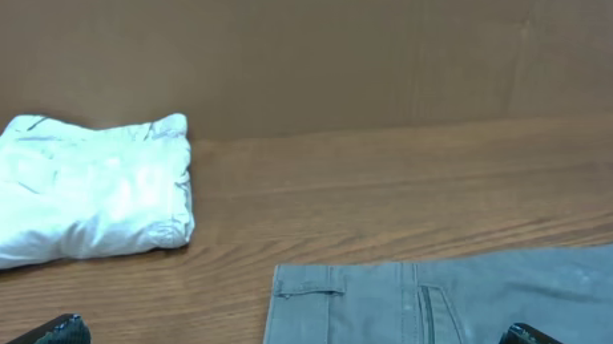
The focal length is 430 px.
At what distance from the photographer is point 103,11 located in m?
0.515

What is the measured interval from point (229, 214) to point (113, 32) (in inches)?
10.95

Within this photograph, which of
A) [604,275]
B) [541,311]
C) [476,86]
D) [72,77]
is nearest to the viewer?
[541,311]

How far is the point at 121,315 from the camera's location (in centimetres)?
32.7

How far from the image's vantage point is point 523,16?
0.573m

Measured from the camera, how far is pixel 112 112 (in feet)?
1.898

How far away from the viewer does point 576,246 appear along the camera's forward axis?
385mm

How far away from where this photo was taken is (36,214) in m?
0.389

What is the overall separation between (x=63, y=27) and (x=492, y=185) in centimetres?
53.7

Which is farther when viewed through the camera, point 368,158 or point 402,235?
point 368,158

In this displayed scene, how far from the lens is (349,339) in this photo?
289 millimetres

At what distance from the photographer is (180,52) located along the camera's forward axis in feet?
1.802

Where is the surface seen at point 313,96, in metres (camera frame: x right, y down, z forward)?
(0.008, -0.103, 0.595)

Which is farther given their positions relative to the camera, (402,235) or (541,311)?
(402,235)

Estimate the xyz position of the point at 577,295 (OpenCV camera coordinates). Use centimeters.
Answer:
(20.9, 9.6, 33.2)

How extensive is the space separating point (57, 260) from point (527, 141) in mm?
569

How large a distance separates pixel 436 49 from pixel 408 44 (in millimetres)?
40

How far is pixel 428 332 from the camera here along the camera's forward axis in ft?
0.965

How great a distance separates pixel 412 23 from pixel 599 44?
270 millimetres

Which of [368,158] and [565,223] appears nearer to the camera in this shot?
[565,223]

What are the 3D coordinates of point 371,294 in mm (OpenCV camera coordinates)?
(47, 89, 312)

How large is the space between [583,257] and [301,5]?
0.404 m

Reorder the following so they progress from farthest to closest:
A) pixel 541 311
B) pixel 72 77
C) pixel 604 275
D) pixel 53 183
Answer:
1. pixel 72 77
2. pixel 53 183
3. pixel 604 275
4. pixel 541 311
